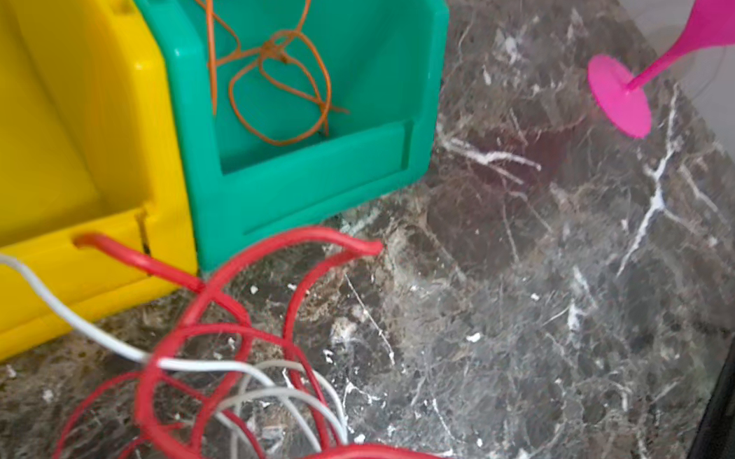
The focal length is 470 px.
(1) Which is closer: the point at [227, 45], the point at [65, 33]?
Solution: The point at [65, 33].
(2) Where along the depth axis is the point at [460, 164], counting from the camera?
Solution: 29.7 centimeters.
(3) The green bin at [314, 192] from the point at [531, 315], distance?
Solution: 15.7 centimeters.
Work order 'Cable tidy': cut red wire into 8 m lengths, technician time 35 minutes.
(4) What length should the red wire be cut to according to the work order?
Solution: 8 m
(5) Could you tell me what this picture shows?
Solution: Two plastic bins, one yellow and one green with an orange cord inside, sit on a dark marbled surface near tangled red and white wires and a pink stemmed object.
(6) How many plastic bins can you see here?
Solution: There are two plastic bins.
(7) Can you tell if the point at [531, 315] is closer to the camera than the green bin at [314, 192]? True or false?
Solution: False.
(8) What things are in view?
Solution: I can see a yellow bin, a green bin, an orange cord, red and white wires, and a pink stemmed object on a marbled surface.
